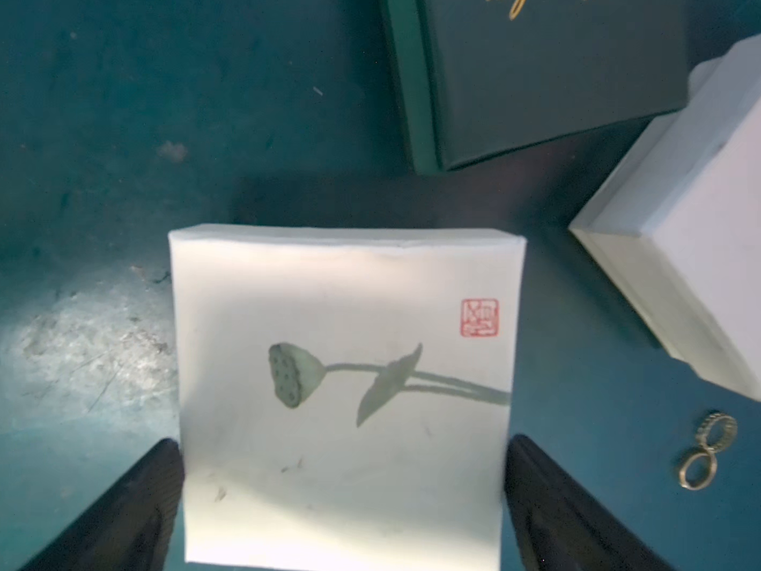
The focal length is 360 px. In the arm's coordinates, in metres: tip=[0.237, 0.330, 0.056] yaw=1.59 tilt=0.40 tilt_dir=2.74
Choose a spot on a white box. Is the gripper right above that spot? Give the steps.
White box: pixel (347, 470)
Spot straight below the gripper: (335, 470)
Gap right in the picture ≈ 0.003 m
Gap up in the picture ≈ 0.001 m
Picture right, in the arm's axes = (cos(yaw), sin(yaw)) = (cos(1.59), sin(1.59)) = (-0.019, 1.000)
Picture up, in the arm's axes = (-sin(yaw), cos(yaw)) = (-1.000, -0.019)
Move = gap right × picture right + gap up × picture up = 0.003 × (-0.019, 1.000) + 0.001 × (-1.000, -0.019) = (-0.001, 0.003) m
New position = tip + move = (0.237, 0.330) + (-0.001, 0.003) = (0.236, 0.333) m
Length of the move = √((-0.001)² + 0.003²) = 0.003 m
Lined up (within 0.02 m)? 0.003 < 0.02, so yes
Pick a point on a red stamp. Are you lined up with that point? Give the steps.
Red stamp: pixel (479, 316)
Spot straight below the gripper: (335, 470)
Gap right in the picture ≈ 0.035 m
Gap up in the picture ≈ 0.039 m
Picture right, in the arm's axes = (cos(yaw), sin(yaw)) = (cos(1.59), sin(1.59)) = (-0.019, 1.000)
Picture up, in the arm's axes = (-sin(yaw), cos(yaw)) = (-1.000, -0.019)
Move = gap right × picture right + gap up × picture up = 0.035 × (-0.019, 1.000) + 0.039 × (-1.000, -0.019) = (-0.040, 0.034) m
New position = tip + move = (0.237, 0.330) + (-0.040, 0.034) = (0.197, 0.364) m
Length of the move = √((-0.040)² + 0.034²) = 0.052 m
Lined up (within 0.02 m)? 0.052 ≥ 0.02, so no
